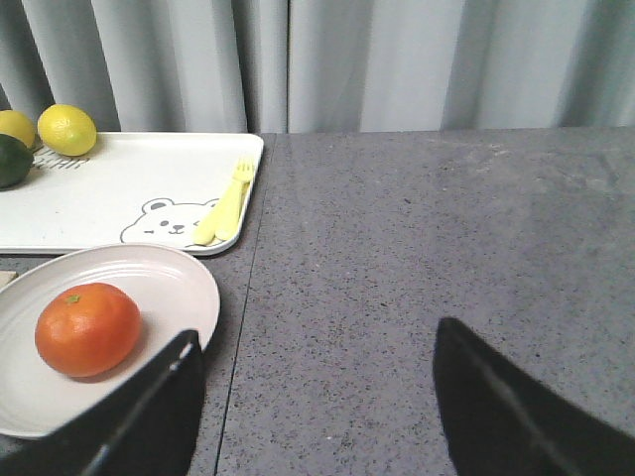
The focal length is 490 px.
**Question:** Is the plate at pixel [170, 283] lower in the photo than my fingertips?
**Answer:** No.

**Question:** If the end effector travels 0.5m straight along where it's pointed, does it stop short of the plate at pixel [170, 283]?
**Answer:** no

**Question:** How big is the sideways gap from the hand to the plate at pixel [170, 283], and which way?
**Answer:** Just about 0.139m to the left.

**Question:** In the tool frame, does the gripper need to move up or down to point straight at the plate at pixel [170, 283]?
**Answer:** It's down.

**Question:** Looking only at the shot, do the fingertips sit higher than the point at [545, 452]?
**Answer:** Yes.

